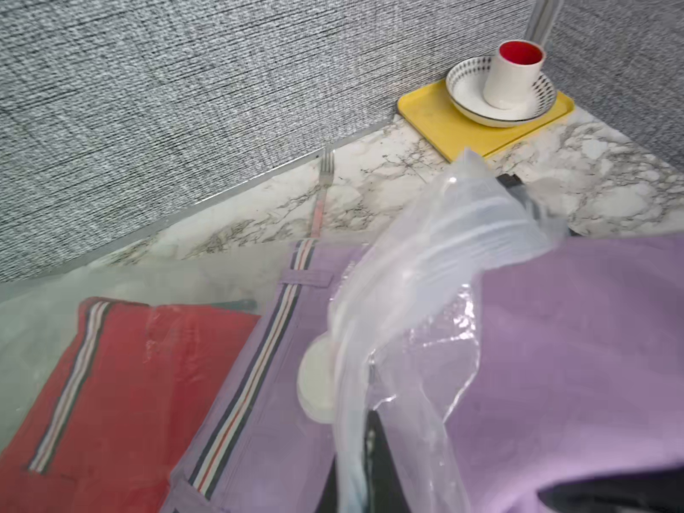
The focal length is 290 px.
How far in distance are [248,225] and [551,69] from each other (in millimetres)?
742

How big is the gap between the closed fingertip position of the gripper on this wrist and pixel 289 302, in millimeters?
170

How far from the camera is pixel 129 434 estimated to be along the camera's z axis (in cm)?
21.8

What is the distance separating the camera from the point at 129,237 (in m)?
0.482

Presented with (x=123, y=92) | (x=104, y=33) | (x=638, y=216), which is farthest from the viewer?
(x=638, y=216)

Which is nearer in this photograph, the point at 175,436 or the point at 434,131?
the point at 175,436

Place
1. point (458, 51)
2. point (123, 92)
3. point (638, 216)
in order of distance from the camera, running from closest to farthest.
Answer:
point (123, 92)
point (638, 216)
point (458, 51)

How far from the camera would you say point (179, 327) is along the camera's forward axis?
25.1cm

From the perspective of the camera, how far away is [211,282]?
413mm

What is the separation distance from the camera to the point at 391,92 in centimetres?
56.8

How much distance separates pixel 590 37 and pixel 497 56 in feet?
0.771

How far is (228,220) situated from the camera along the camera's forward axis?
46.7 cm

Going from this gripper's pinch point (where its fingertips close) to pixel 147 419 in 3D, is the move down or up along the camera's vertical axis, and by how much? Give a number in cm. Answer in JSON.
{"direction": "down", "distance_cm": 6.3}

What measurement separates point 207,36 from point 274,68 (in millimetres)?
95

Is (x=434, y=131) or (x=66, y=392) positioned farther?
(x=434, y=131)

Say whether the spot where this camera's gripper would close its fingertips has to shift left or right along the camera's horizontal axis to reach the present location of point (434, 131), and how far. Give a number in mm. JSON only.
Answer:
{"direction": "right", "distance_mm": 168}

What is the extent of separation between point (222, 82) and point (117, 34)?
0.117 metres

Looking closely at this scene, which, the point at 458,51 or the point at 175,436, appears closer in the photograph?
the point at 175,436

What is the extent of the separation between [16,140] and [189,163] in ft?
0.587

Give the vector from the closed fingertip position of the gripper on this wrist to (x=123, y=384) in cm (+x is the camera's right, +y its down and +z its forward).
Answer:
(-17.9, 4.4, 14.1)

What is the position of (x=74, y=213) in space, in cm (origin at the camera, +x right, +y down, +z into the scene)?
(-38.8, -5.9, 43.8)

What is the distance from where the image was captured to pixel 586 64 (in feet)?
1.882

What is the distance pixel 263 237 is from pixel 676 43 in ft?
2.440

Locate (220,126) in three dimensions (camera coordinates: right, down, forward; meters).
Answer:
(-0.187, -0.189, 0.459)

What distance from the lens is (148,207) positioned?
48.2 centimetres

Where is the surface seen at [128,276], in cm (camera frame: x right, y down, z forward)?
(-30.6, 2.7, 42.7)

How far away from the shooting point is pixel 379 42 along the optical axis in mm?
493
